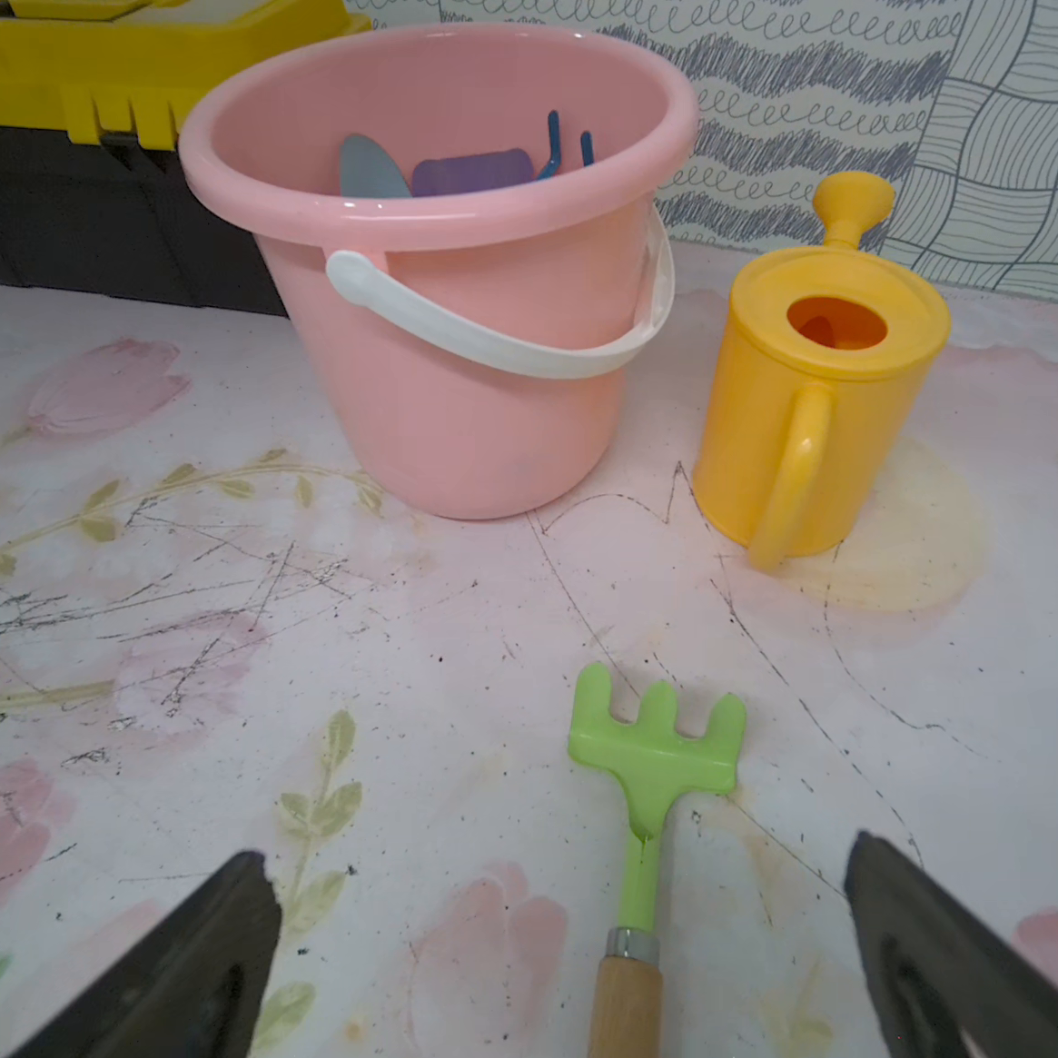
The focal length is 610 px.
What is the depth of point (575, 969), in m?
0.225
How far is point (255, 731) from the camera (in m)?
0.283
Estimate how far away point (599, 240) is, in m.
0.237
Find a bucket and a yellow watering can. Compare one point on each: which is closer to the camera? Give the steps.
Bucket: pixel (474, 308), depth ≈ 23.0 cm
Yellow watering can: pixel (837, 327), depth ≈ 28.3 cm
Depths: 23.0 < 28.3
Answer: bucket
